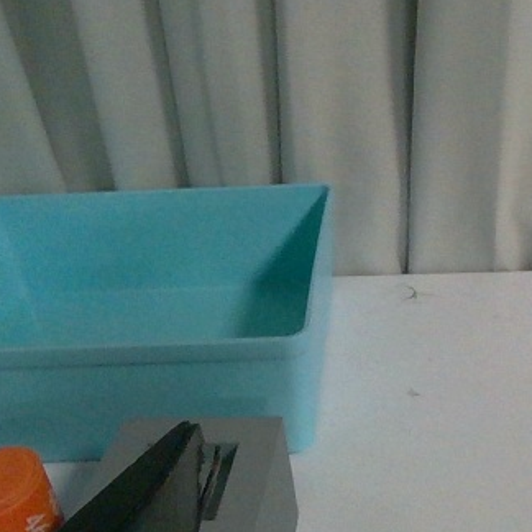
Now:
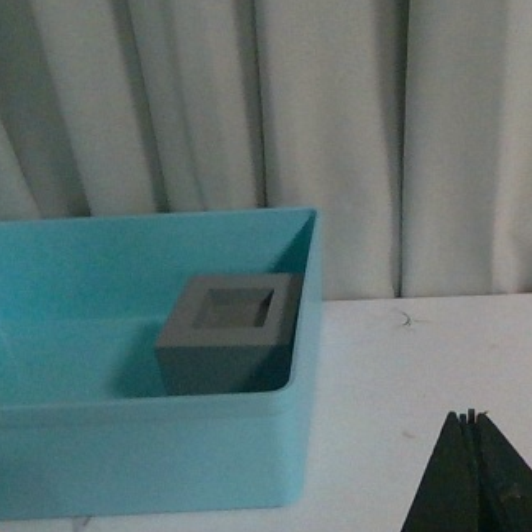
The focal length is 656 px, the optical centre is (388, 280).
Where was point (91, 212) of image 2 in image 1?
[116, 188]
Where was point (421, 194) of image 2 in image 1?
[427, 173]
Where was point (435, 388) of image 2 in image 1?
[440, 353]
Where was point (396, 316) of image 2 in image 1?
[403, 289]
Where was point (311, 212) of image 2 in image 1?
[323, 188]
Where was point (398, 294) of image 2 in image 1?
[404, 270]
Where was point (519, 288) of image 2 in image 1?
[520, 265]
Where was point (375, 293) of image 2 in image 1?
[382, 268]
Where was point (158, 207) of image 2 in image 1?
[180, 184]
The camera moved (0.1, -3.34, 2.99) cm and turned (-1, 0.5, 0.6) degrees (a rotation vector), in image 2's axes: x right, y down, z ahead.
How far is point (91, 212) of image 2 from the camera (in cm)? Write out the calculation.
In image 1: (116, 188)
Lens distortion: small
Corrected for the turn = (116, 188) rotated by (1, -0.5, -0.6) degrees = (108, 179)
Parallax in y = 179 - 212 = -33 px
Pixels from centre = 179 - 280 = -101 px
Depth = (focal length * move down - pixels from centre * move ahead) / parallax = (656 * (-3.34) - (-101) * 2.99) / (-33) = (-2191.04 - (-301.99)) / (-33) = -1889.05 / (-33) = 57.2 cm
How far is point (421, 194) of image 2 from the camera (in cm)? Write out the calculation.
In image 1: (427, 173)
Lens distortion: small
Corrected for the turn = (427, 173) rotated by (1, -0.5, -0.6) degrees = (420, 161)
Parallax in y = 161 - 194 = -33 px
Pixels from centre = 161 - 280 = -119 px
Depth = (focal length * move down - pixels from centre * move ahead) / parallax = (656 * (-3.34) - (-119) * 2.99) / (-33) = (-2191.04 - (-355.81)) / (-33) = -1835.23 / (-33) = 55.6 cm
